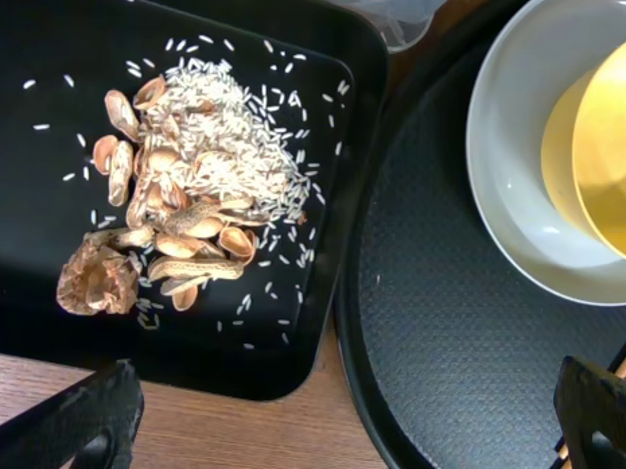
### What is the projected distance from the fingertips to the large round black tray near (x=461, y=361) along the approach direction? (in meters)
about 0.130 m

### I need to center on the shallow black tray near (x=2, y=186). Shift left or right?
left

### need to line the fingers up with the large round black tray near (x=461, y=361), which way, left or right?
right

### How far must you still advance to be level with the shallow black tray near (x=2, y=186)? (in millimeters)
about 135 mm

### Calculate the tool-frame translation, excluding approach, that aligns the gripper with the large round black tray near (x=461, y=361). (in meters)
right 0.066 m and down 0.116 m

